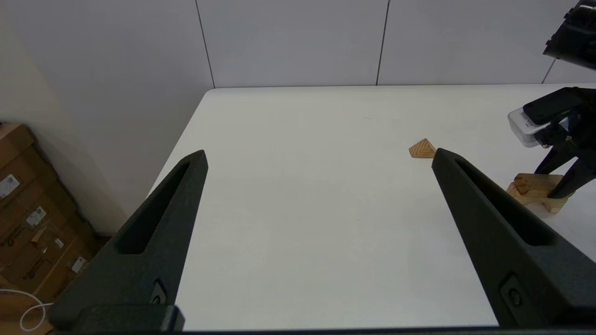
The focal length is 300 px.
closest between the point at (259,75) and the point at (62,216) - The point at (259,75).
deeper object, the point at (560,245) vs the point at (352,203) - The point at (352,203).
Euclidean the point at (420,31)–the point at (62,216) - 1.294 meters.
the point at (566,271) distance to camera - 0.066 meters.
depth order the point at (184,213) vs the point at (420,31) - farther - The point at (420,31).
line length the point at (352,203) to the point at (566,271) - 0.371 meters.
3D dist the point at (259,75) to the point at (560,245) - 0.712 meters.
